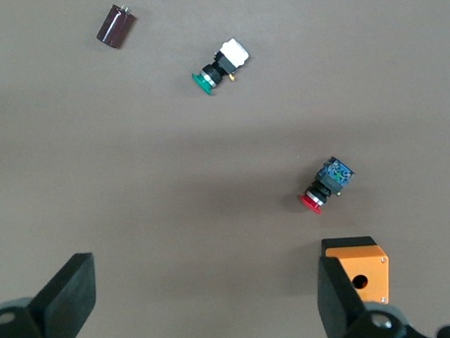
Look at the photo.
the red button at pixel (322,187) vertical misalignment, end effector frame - Down: 2.7 in.
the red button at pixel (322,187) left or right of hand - Right.
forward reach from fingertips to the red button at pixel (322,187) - 14.3 in.
